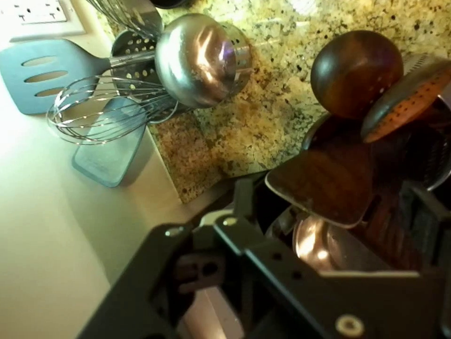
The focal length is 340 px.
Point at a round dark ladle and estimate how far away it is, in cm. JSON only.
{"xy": [357, 73], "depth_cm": 26.9}
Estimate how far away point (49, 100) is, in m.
0.440
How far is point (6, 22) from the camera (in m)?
0.441
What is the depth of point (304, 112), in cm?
54.8
